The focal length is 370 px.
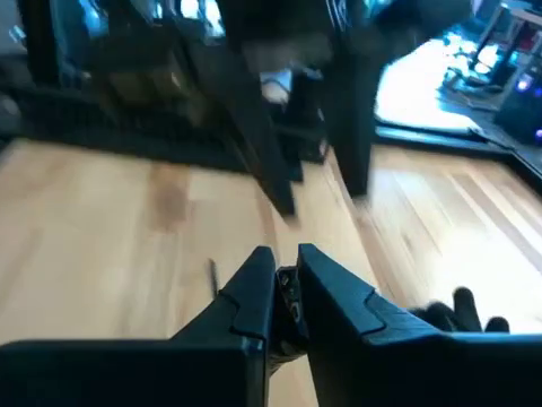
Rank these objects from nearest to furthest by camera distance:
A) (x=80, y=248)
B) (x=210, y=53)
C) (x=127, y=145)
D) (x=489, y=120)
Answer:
(x=210, y=53) < (x=80, y=248) < (x=127, y=145) < (x=489, y=120)

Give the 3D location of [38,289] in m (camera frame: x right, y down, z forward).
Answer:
(-0.172, 0.064, 0.264)

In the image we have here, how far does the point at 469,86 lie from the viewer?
11.179 ft

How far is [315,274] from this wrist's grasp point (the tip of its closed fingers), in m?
0.03

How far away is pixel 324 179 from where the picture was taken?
481mm

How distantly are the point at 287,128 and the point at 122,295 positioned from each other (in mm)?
276

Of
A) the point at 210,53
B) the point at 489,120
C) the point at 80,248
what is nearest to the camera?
the point at 210,53

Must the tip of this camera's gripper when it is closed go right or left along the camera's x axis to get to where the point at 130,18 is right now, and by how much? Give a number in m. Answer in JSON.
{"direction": "left", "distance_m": 0.071}

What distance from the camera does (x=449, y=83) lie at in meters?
3.34

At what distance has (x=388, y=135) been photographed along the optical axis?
0.58 m

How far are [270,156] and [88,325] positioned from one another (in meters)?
0.19

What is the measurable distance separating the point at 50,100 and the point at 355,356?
0.48 m

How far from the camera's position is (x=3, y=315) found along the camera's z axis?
24.2 centimetres

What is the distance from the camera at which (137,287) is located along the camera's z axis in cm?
28.9

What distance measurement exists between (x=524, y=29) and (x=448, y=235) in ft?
12.52

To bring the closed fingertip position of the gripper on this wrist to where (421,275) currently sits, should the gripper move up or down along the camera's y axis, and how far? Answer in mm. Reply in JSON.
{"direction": "down", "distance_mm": 56}

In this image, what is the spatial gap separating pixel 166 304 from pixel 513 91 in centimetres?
345.7

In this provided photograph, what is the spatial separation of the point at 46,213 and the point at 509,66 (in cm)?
402.4

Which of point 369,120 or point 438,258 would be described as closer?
point 369,120

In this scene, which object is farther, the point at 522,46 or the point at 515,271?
the point at 522,46

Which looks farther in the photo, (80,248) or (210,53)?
(80,248)

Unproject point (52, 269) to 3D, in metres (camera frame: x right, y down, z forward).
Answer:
(-0.172, 0.052, 0.281)

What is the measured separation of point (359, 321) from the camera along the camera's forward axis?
0.205 ft

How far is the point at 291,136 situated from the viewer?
459mm

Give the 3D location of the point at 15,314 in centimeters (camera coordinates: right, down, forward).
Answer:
(-17.6, 7.7, 24.5)

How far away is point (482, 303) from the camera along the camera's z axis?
361 mm

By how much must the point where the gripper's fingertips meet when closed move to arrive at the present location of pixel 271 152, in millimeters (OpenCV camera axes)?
(-7, -42, 61)
